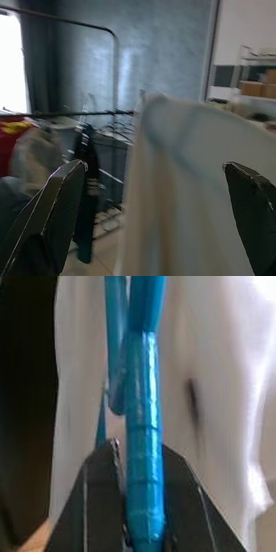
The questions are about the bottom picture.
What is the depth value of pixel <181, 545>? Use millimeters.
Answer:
72
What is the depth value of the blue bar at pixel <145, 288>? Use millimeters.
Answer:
85
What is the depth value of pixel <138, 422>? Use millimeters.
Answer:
79
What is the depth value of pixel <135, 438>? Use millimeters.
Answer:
78
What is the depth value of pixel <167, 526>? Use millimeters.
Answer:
75
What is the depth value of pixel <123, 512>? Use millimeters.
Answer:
76
